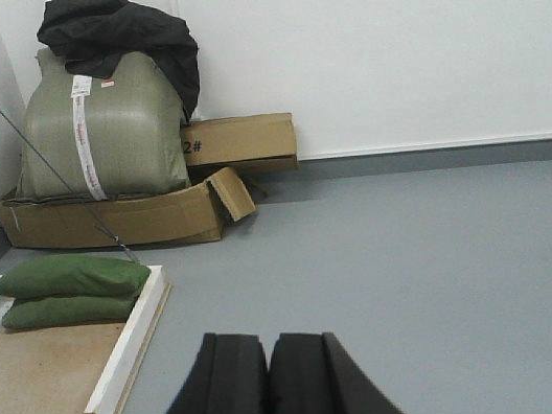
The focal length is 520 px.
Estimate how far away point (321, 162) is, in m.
2.463
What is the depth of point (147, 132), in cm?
190.9
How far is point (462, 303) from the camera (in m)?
1.557
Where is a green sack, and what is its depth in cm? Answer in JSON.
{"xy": [55, 274], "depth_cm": 161.5}
